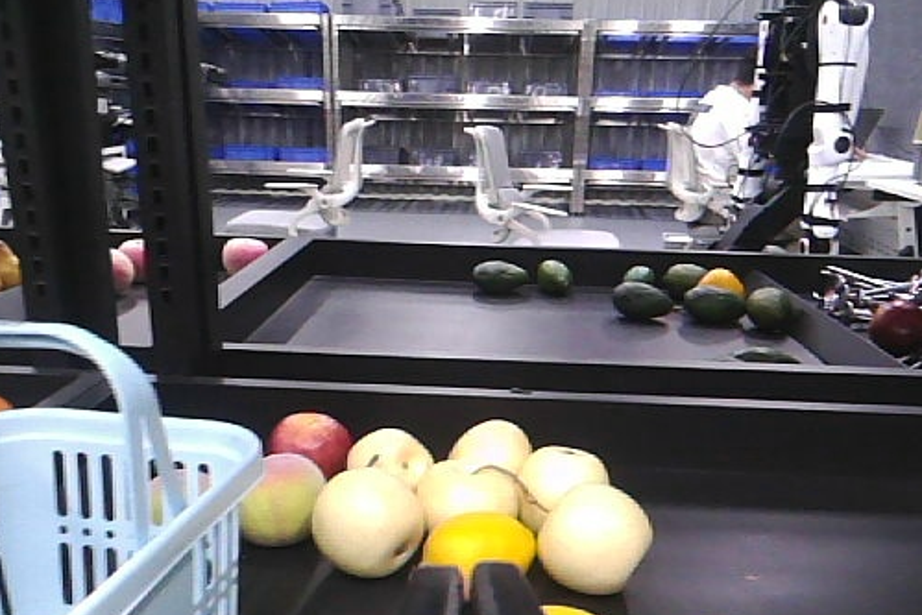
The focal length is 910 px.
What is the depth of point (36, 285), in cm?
94.1
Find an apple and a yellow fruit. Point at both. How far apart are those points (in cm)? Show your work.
Apple: pixel (366, 516), depth ≈ 67.1 cm
Yellow fruit: pixel (473, 538), depth ≈ 64.8 cm
Difference in the image plane ≈ 8.0 cm
Depth difference = 67.1 - 64.8 = 2.3 cm
Distance = √(difference in the image plane² + depth difference²) = √(8.0² + 2.3²) = 8.3 cm
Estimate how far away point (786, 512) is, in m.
0.827
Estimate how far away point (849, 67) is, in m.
2.244
